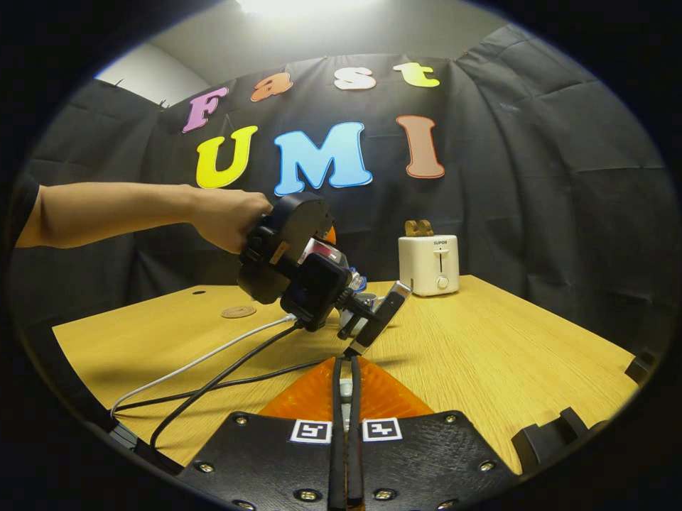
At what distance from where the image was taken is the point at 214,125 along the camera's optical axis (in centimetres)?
78.8

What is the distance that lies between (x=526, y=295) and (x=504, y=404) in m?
0.671

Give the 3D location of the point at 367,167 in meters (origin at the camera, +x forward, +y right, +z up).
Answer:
(0.745, 0.093, 0.352)

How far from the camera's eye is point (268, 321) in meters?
0.457

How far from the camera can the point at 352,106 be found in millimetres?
732

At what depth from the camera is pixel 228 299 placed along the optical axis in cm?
65.0

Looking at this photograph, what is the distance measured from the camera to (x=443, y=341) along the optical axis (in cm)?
29.7

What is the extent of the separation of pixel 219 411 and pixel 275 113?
107.9 cm

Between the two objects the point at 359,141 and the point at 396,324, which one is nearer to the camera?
the point at 396,324

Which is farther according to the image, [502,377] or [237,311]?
[237,311]

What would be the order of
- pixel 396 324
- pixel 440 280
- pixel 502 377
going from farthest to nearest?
1. pixel 440 280
2. pixel 396 324
3. pixel 502 377

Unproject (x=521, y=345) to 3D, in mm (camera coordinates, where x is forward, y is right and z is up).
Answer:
(217, 251, -141)

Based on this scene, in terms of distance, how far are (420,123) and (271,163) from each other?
23.77 inches

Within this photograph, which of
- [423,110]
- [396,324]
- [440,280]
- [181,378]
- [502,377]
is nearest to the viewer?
[502,377]

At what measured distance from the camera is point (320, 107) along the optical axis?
0.747 m

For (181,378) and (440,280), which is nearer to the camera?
(181,378)

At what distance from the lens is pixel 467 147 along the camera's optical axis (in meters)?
0.704

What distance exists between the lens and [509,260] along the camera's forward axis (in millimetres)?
647

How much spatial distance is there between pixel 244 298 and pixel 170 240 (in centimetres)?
53.6

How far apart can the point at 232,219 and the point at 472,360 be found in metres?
0.336

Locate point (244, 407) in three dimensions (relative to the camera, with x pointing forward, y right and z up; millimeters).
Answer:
(172, -103, -181)

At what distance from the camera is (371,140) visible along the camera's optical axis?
73.4 centimetres

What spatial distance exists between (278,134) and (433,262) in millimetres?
783
